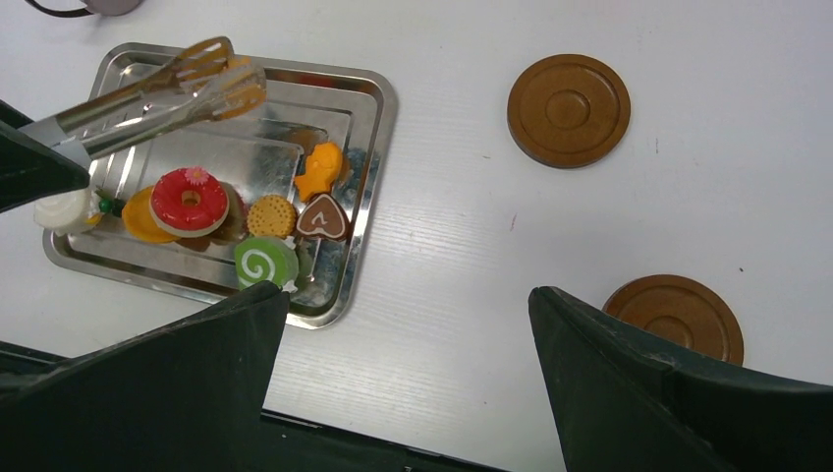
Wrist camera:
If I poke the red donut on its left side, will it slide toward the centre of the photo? yes
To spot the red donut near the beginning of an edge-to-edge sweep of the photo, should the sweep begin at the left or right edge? left
